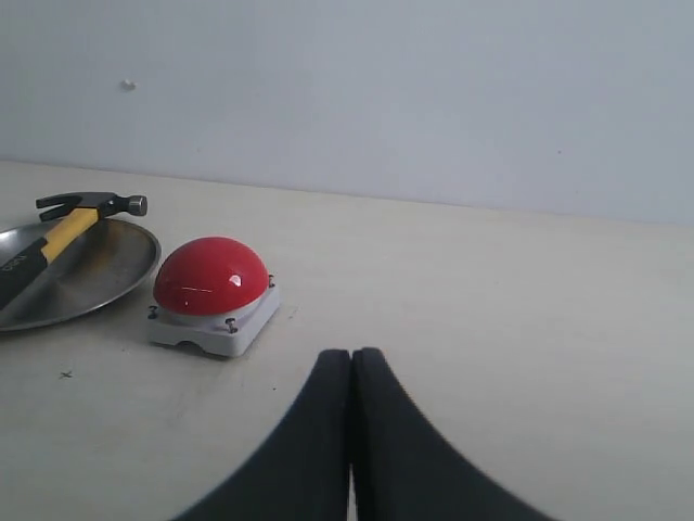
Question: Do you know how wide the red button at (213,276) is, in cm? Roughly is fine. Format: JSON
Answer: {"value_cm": 9}

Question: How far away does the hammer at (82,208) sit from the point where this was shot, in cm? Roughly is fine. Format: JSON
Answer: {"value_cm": 56}

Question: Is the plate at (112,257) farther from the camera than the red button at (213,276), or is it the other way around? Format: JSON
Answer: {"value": "plate"}

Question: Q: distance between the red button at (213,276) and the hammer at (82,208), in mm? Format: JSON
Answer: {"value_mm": 229}

